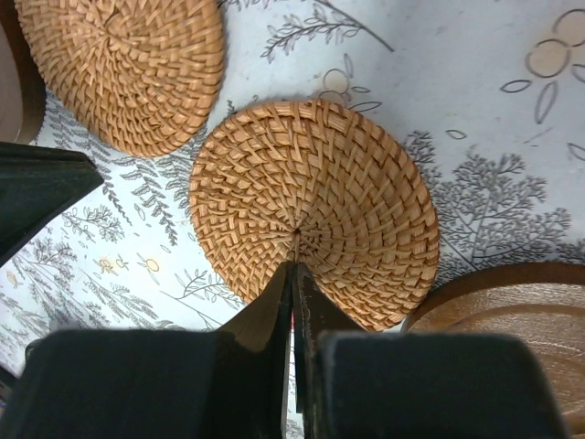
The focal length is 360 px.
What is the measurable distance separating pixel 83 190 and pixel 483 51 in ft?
0.519

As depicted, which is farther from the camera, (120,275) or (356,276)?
(120,275)

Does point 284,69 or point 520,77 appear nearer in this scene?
point 520,77

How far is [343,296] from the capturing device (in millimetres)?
149

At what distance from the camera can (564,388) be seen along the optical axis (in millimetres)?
125

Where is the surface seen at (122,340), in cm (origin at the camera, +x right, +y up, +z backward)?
(-1.6, -1.1, -3.4)

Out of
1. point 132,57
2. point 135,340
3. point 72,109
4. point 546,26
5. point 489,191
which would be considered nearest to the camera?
point 135,340

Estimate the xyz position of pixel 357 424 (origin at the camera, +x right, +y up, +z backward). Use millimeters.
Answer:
(5, -16, -29)

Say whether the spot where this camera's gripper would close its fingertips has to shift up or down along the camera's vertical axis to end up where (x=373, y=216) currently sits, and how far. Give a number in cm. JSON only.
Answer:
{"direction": "up", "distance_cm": 2.1}

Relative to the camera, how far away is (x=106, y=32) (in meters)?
0.136

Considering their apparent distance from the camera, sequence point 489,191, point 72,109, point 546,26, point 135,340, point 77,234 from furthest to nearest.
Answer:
1. point 77,234
2. point 72,109
3. point 489,191
4. point 546,26
5. point 135,340

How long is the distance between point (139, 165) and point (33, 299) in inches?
8.00

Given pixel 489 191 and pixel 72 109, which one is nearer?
pixel 489 191

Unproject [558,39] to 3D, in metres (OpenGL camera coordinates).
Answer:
(0.067, 0.047, -0.090)

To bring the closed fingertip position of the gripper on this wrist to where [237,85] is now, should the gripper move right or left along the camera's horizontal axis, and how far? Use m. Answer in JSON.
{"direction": "left", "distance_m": 0.021}

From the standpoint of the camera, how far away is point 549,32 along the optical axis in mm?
90

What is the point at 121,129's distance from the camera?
155 millimetres

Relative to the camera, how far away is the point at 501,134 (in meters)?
0.105

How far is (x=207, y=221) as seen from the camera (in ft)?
0.526

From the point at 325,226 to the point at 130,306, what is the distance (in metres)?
0.162

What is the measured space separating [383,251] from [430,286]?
0.080 ft

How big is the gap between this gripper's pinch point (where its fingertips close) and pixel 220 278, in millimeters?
52

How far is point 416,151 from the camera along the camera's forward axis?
0.116 meters

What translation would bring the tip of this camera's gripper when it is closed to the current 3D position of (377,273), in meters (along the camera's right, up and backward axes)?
(0.032, -0.001, 0.011)

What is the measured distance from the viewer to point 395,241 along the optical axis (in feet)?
0.425

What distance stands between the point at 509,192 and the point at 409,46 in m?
0.054

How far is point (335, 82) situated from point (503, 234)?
0.245ft
